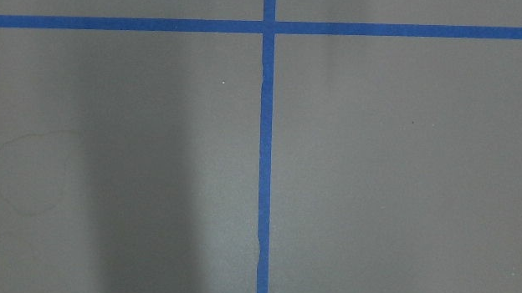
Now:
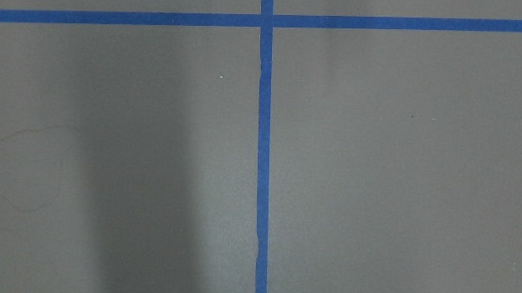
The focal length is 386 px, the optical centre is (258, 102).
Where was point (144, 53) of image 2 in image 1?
[147, 58]
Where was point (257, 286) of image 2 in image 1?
[258, 290]
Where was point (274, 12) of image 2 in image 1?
[276, 19]
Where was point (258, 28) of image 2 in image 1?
[260, 35]
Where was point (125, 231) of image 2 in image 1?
[127, 235]
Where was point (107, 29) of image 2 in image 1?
[110, 35]
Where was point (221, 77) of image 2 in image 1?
[223, 82]
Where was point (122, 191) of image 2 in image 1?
[124, 195]
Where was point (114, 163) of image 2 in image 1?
[116, 167]
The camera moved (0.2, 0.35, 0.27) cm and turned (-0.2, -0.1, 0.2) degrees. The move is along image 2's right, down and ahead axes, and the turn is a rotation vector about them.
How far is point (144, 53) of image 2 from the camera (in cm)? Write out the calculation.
Match in image 1: (147, 58)
Lens distortion: small
Corrected for the turn = (147, 58) rotated by (0.2, 0.1, -0.2) degrees = (148, 57)
Disparity in x = 148 - 144 = 4 px, too small to triangulate
Depth by eye ≈ 31.9 cm
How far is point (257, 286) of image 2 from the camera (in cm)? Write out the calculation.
Match in image 1: (258, 290)
Lens distortion: small
Corrected for the turn = (258, 290) rotated by (0.2, 0.1, -0.2) degrees = (259, 288)
Disparity in x = 259 - 257 = 2 px, too small to triangulate
Depth by eye ≈ 34.2 cm
